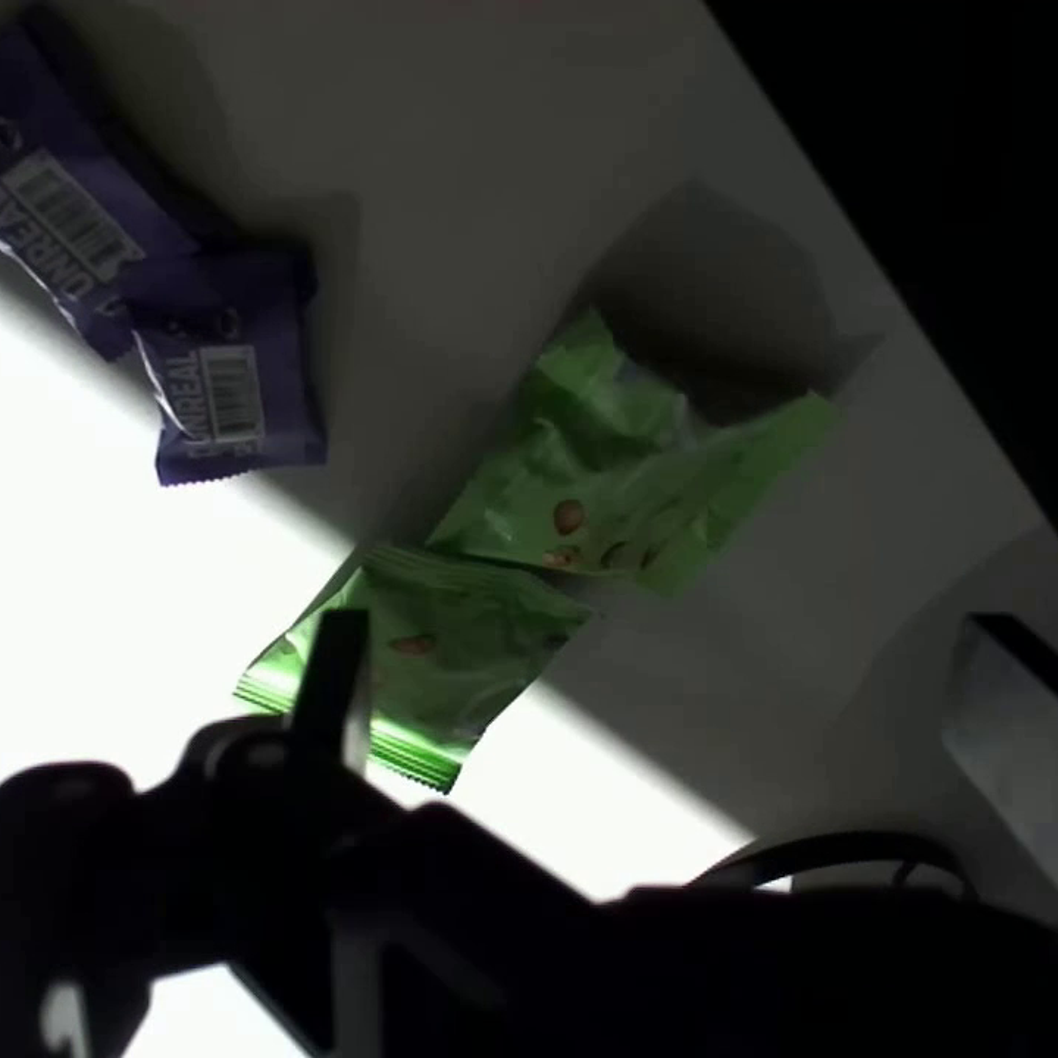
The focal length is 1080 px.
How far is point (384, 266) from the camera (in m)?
0.282
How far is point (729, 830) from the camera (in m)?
0.483
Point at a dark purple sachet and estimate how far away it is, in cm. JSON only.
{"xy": [216, 303], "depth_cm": 26.7}
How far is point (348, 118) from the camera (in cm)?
25.6
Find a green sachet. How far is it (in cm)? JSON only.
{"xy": [470, 622], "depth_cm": 34.4}
